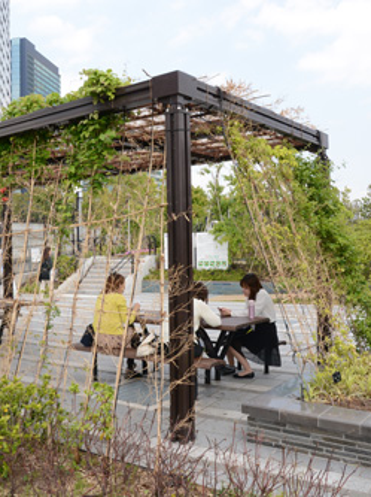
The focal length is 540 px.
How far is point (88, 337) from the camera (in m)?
5.922
